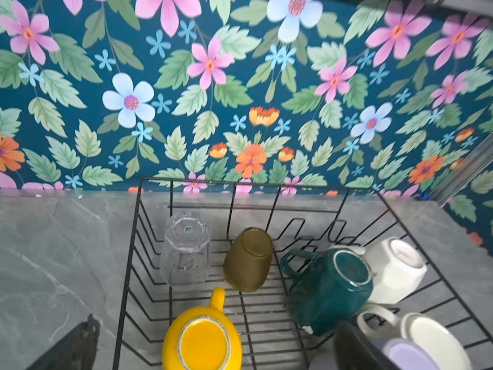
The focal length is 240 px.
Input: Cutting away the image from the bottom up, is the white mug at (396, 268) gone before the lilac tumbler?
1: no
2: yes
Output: 1
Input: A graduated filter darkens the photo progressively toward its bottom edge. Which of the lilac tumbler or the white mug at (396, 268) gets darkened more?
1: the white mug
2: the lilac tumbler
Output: 2
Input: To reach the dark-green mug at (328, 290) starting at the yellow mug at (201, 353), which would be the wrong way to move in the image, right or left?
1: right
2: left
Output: 2
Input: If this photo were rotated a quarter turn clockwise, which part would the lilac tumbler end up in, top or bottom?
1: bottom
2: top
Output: 1
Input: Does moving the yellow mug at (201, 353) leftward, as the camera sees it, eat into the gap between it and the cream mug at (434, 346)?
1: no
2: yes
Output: 1
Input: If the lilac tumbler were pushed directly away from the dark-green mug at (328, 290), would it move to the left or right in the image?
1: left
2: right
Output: 2
